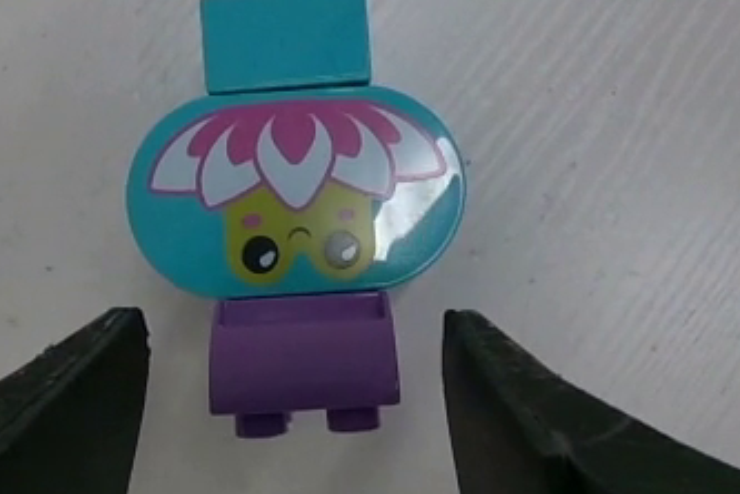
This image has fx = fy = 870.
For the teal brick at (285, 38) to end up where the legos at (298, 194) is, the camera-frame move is 0.1 in right, 1.2 in down and 0.1 in back.
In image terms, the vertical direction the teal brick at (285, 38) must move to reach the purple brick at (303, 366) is down.
